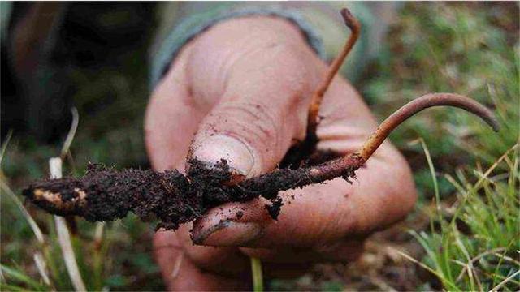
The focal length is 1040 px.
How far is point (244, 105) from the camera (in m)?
0.289
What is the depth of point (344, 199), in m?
0.299
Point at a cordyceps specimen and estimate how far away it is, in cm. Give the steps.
Position in the image: (218, 178)
Endpoints: (46, 210), (488, 109)
Span in the image = √((488 - 46)² + (210 - 109)²) = 453 px
True span ≈ 11.0 cm
Distance from the camera = focal length × true span / span in the image = 1040 × 11.0 / 453 = 25.3 cm
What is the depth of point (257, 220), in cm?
26.3
